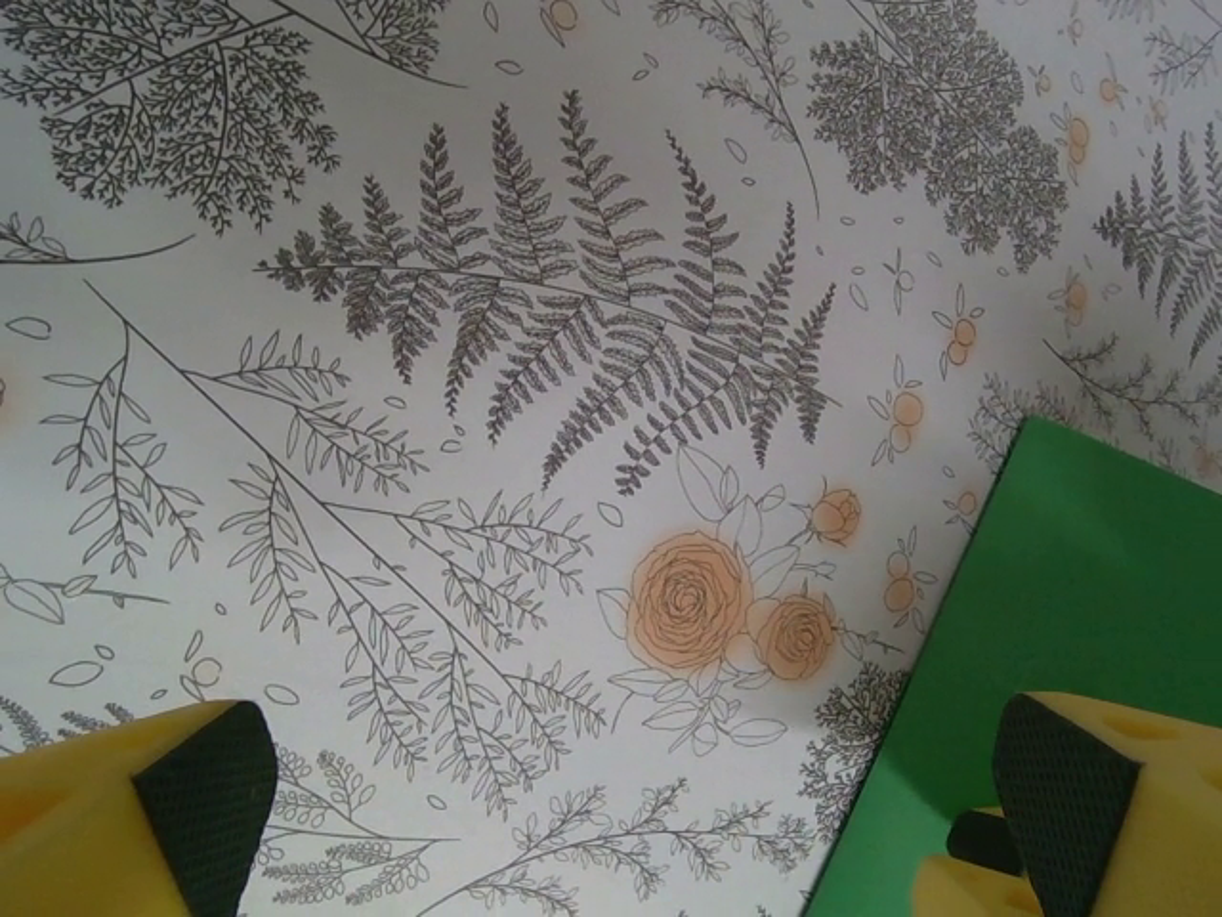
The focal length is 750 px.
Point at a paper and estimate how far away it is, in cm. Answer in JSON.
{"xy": [520, 390], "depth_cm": 18.9}
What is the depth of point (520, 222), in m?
0.187
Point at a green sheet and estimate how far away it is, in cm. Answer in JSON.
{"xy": [1083, 591], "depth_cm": 25.1}
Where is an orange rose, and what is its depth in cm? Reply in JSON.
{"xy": [690, 600], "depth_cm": 21.2}
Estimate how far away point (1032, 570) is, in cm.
25.4
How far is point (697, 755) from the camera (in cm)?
21.6
